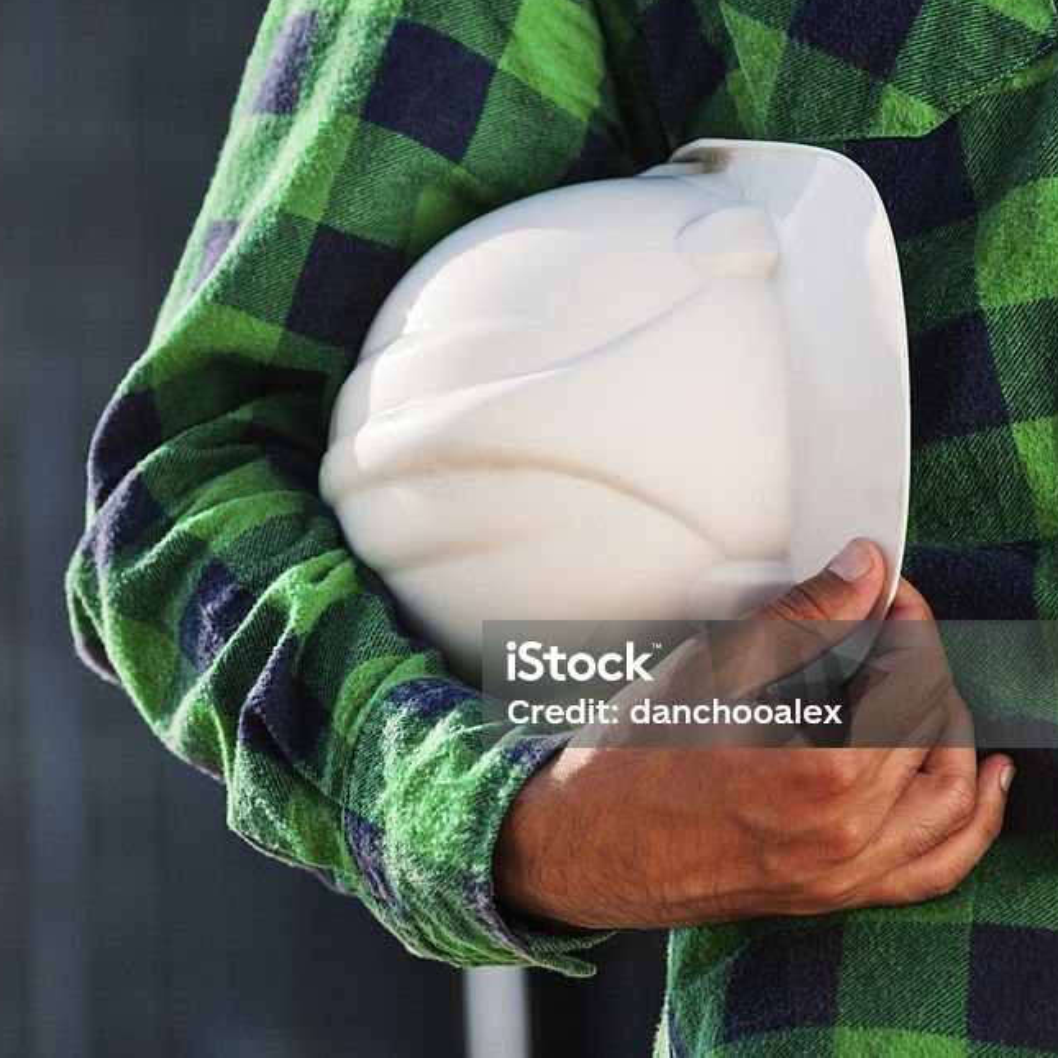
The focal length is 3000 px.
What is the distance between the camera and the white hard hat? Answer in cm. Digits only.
85.7
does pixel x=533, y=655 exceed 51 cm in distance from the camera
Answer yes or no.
yes
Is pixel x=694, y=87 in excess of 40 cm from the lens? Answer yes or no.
yes
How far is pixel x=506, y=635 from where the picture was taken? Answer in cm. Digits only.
89.2
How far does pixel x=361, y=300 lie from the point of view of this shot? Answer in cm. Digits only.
96.6
